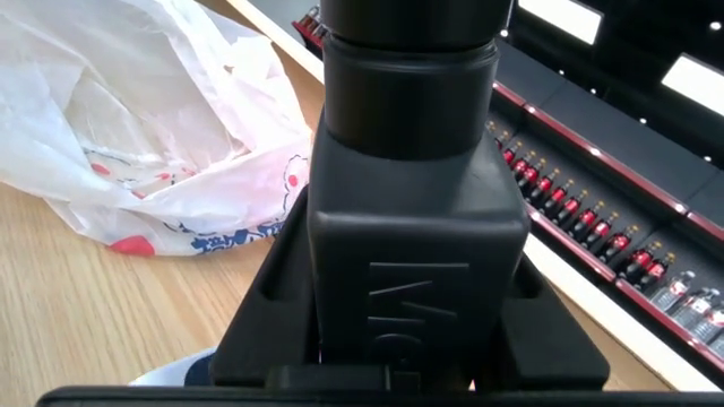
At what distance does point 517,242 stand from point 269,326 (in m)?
0.050

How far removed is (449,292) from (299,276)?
0.037 m

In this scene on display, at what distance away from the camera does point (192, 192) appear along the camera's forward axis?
0.266 meters

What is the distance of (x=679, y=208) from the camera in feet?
5.142

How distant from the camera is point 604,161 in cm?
170.7

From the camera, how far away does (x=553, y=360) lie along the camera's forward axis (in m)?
0.069

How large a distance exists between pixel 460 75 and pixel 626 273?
194.6cm

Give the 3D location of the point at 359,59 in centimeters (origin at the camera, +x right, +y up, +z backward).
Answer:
(0.0, 2.4, -6.2)

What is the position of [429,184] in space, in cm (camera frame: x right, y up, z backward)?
(1.2, 0.3, -6.6)

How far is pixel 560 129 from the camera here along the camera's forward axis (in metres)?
1.807

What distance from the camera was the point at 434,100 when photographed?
0.063 meters

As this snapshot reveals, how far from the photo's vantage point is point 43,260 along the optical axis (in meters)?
0.199

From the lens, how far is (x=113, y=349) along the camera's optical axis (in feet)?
0.633

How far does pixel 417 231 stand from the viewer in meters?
0.060

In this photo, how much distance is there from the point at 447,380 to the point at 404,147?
0.056 meters

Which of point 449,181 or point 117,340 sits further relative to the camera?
point 117,340

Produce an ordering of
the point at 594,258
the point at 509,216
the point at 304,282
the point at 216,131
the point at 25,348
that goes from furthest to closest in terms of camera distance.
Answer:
the point at 594,258
the point at 216,131
the point at 25,348
the point at 304,282
the point at 509,216

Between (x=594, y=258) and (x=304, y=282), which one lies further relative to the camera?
(x=594, y=258)

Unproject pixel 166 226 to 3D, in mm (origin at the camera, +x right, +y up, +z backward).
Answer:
(-133, -16, -252)

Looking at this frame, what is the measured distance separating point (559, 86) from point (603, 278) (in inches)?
42.86

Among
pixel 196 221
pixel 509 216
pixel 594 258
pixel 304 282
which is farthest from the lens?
pixel 594 258

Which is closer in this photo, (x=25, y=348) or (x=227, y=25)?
(x=25, y=348)

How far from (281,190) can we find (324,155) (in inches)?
11.09
